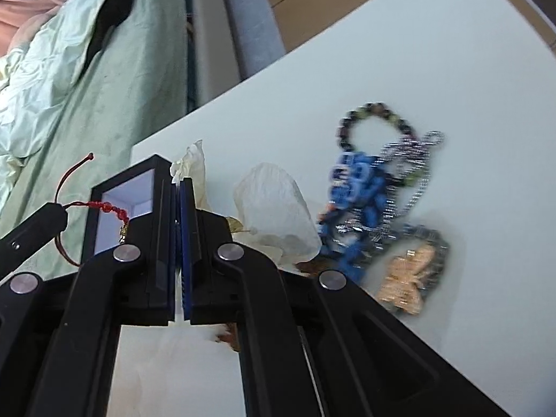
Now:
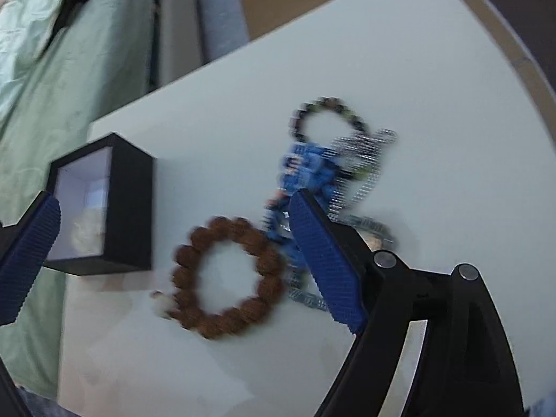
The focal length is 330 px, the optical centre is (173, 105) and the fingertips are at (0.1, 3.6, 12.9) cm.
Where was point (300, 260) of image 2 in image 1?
[353, 276]
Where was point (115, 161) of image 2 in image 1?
[159, 183]
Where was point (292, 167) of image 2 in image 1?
[341, 179]
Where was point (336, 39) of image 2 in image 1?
[374, 42]
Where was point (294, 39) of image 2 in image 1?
[333, 46]
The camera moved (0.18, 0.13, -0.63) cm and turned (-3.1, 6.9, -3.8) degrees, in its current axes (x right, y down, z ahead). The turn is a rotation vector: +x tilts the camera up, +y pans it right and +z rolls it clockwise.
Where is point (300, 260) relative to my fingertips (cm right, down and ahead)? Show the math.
Same point in image 1: (353, 276)
Lens distortion: too large to triangulate
Depth ≈ 18.5 cm
Right of the camera ≈ 8.2 cm
Down from the camera ≈ 10.0 cm
Offset = (right, down, depth) - fingertips = (8.2, 10.0, 18.5) - (0.1, 3.6, 12.9) = (8.1, 6.4, 5.6) cm
Is that point where the fingertips would close? no
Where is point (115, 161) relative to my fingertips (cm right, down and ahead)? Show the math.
Same point in image 1: (159, 183)
Lens distortion: small
Without the rotation = (159, 183) rotated by (3.1, -6.9, 3.8) degrees = (115, 163)
Disparity in y = 163 - 161 = 2 px, too small to triangulate
Depth ≈ 28.4 cm
Right of the camera = (x - centre x) · depth / focal length = (115 - 173) · 28.4 / 330 = -5.0 cm
Down from the camera = (y - centre y) · depth / focal length = (161 - 105) · 28.4 / 330 = 4.8 cm
Offset = (right, down, depth) - fingertips = (-5.0, 4.8, 28.4) - (0.1, 3.6, 12.9) = (-5.1, 1.2, 15.5) cm
Is that point where the fingertips would close? no
